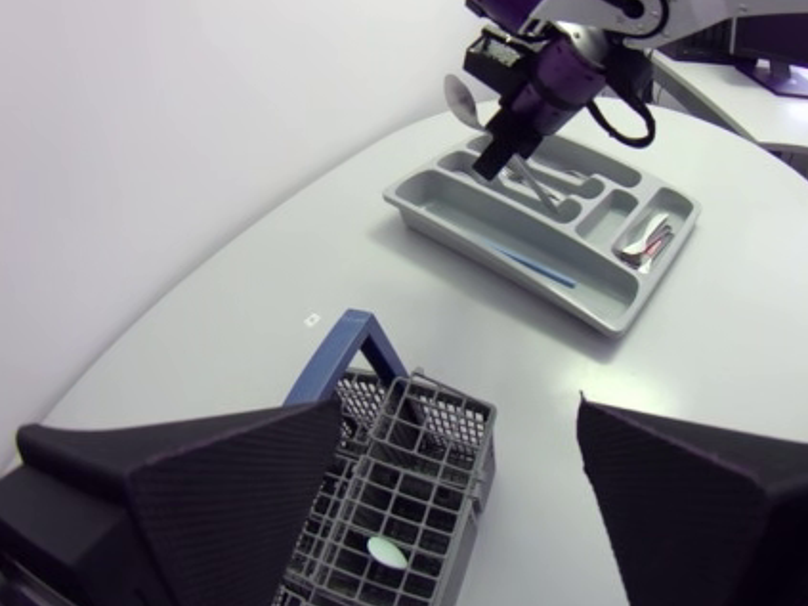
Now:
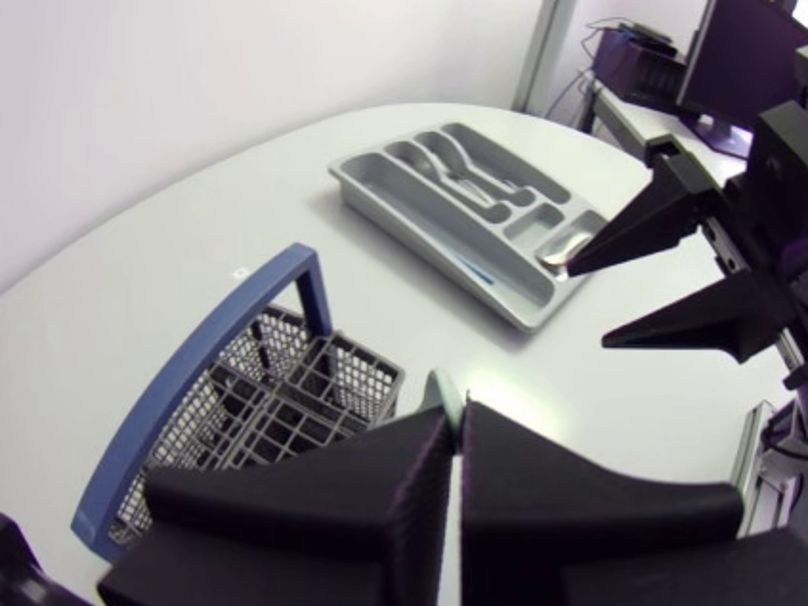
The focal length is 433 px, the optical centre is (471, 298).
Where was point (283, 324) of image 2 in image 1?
[358, 383]
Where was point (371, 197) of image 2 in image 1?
[432, 219]
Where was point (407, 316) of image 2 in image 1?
[488, 338]
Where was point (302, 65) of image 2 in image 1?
[338, 95]
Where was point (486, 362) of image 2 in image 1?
[578, 377]
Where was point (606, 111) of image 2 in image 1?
[663, 75]
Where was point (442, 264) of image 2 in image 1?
[517, 277]
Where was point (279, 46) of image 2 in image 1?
[309, 82]
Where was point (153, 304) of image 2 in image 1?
[230, 364]
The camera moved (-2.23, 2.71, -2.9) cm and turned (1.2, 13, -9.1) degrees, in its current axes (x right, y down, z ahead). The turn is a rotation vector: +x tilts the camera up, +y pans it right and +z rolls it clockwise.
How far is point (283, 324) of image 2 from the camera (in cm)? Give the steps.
Match in image 1: (358, 383)
Lens distortion: too large to triangulate
Estimated depth ≈ 31.2 cm
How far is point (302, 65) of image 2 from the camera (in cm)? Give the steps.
Match in image 1: (338, 95)
Lens distortion: too large to triangulate
Estimated depth ≈ 65.9 cm
